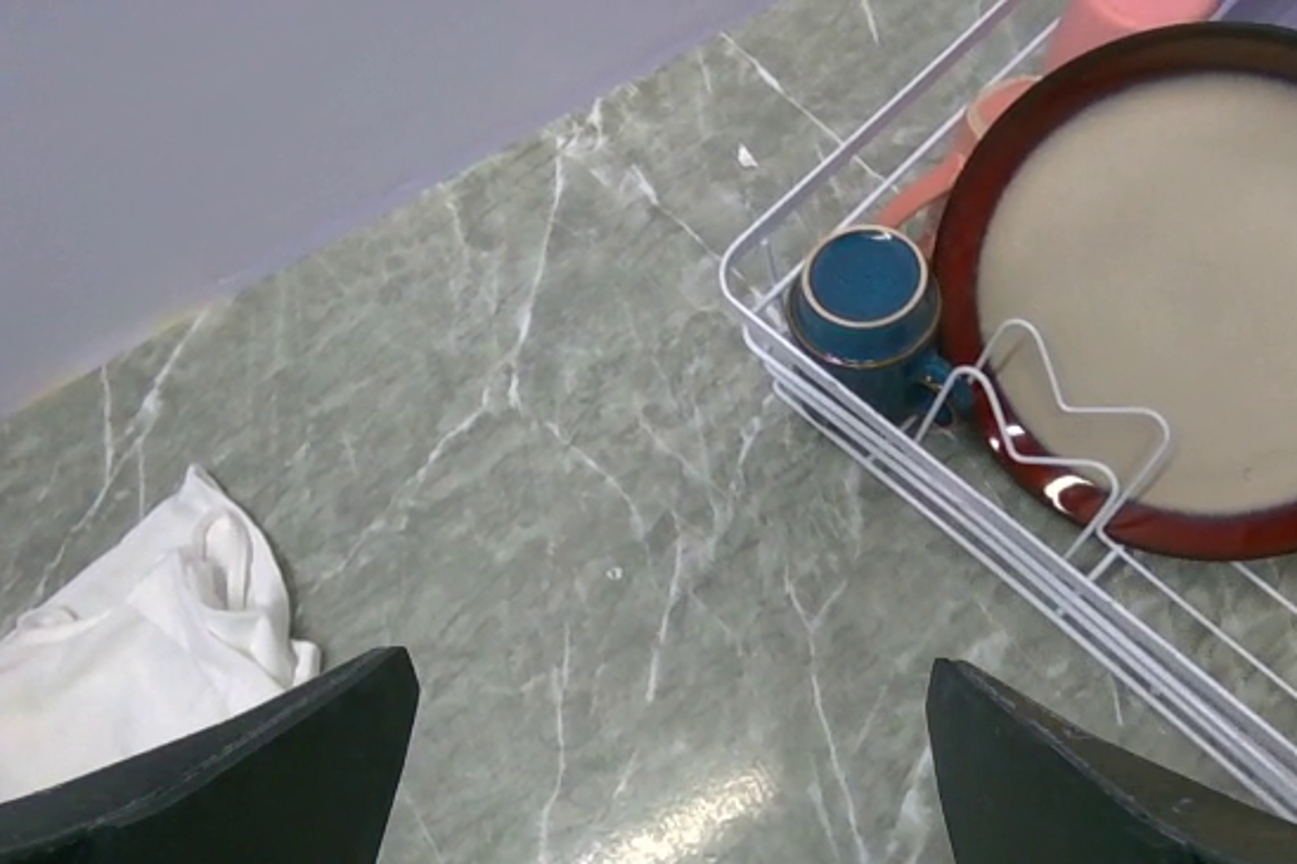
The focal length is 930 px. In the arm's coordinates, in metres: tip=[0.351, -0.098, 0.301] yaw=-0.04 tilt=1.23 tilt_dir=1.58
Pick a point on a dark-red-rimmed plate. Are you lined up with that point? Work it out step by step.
Dark-red-rimmed plate: at (1220, 207)
Spot straight below the gripper: (774, 822)
Offset right in the picture: about 0.180 m
Offset up in the picture: about 0.215 m
Picture right, in the arm's axes = (cos(yaw), sin(yaw)) = (cos(-0.04), sin(-0.04)) = (0.999, -0.040)
Picture up, in the arm's axes = (-sin(yaw), cos(yaw)) = (0.040, 0.999)
Move = offset right * picture right + offset up * picture up = 0.180 * (0.999, -0.040) + 0.215 * (0.040, 0.999) = (0.188, 0.208) m
New position = tip + move = (0.351, -0.098) + (0.188, 0.208) = (0.539, 0.110) m
Distance to move = sqrt(0.188^2 + 0.208^2) = 0.280 m
Lined up (within 0.02 m)? 0.280 >= 0.02, so no
